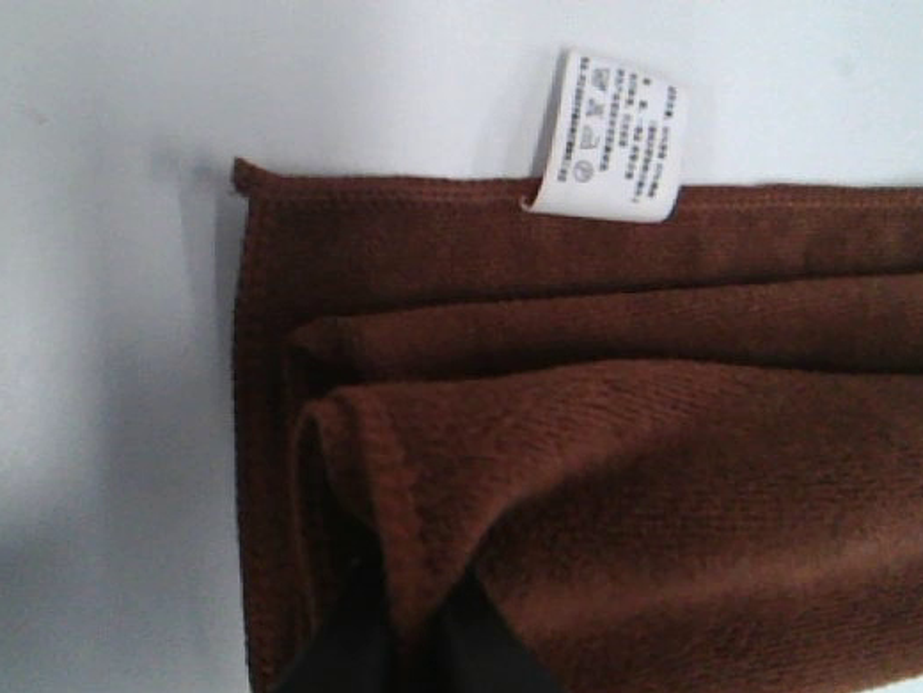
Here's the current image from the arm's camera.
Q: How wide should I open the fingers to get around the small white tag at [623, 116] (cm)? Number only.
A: 2.6
